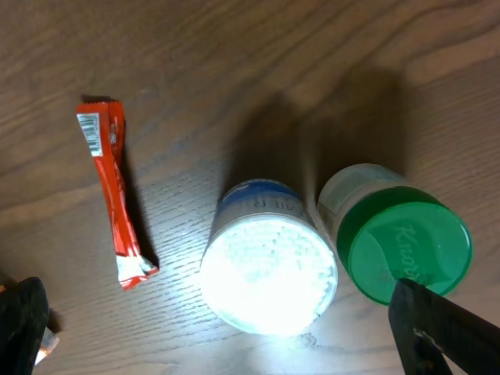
Given the gripper's current pointing direction, how far ahead of the fingertips is the red sachet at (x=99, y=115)? No need to be exact.
About 0.18 m.
Does the red sachet lie left or right of the jaws?
Should be left.
